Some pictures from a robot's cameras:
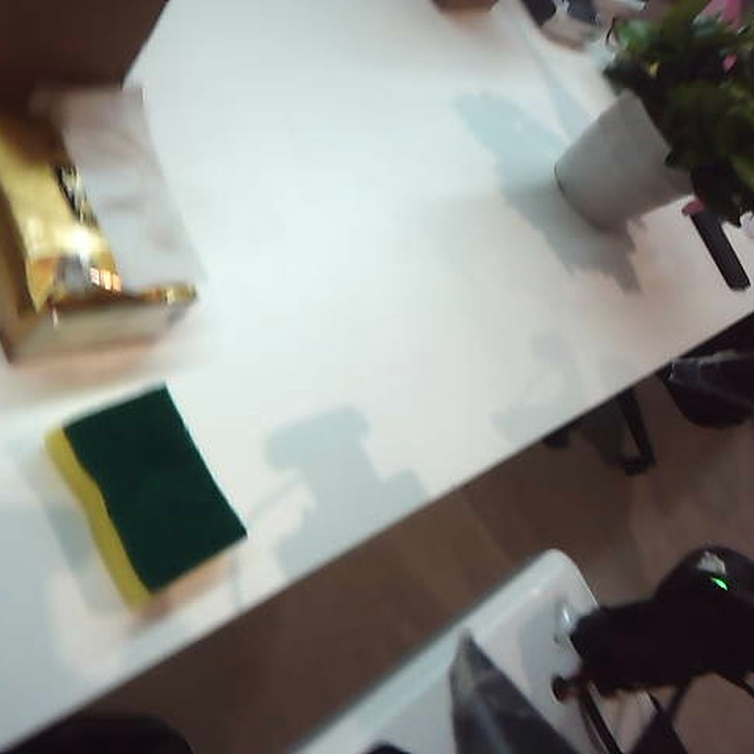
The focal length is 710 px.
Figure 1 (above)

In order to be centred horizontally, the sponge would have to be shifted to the right.
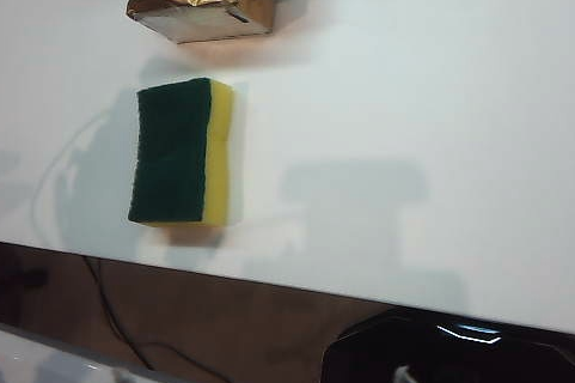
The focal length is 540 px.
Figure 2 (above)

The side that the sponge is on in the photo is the left.
